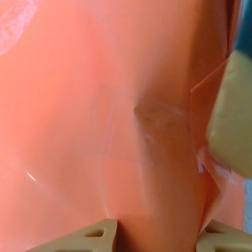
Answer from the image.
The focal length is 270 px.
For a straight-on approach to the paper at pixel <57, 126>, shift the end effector 4.3 cm to the left and 2.1 cm up.
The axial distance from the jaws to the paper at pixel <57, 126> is 4.0 cm.
